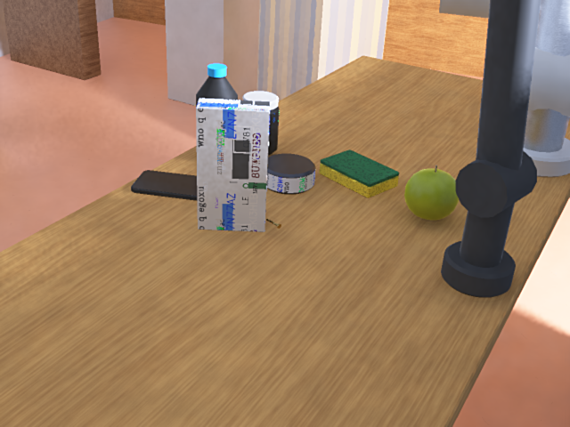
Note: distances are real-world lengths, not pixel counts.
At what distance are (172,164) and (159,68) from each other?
255.3 centimetres

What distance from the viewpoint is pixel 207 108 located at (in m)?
0.908

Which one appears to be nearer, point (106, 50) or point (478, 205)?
point (478, 205)

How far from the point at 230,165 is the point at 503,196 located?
13.91 inches

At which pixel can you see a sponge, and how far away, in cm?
[359,173], 111.8 cm

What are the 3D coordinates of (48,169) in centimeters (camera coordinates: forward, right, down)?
(254.3, -84.8, -15.8)

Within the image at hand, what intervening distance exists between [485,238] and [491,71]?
0.204 m

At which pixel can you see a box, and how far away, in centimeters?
(232, 164), 94.5 centimeters

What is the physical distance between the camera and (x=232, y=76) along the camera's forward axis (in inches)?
121.31

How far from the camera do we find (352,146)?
127.7 centimetres

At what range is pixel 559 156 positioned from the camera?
3.922ft

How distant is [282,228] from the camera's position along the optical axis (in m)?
1.009

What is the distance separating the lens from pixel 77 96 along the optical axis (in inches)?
126.05

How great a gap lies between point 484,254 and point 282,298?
0.828 feet

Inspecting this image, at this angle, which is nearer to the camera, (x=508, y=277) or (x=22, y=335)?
(x=22, y=335)

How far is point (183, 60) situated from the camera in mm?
3095

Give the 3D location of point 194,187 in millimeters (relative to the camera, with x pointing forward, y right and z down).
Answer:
(1089, -139, -40)

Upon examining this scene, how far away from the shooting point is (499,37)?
0.761m

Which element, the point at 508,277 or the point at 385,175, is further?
the point at 385,175
